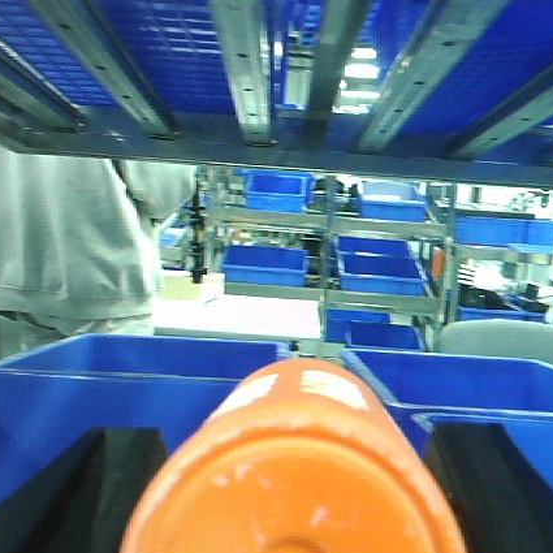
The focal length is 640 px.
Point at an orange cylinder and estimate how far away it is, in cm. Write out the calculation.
Location: (293, 519)
Edges: (145, 491), (443, 491)
Span in the image = 443 - 145 = 298 px
Real span ≈ 4.4 cm
Depth = focal length · real span / span in the image = 640 · 4.4 / 298 = 9.4 cm
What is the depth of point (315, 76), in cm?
71.9
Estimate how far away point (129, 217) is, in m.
1.395
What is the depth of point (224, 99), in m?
0.867
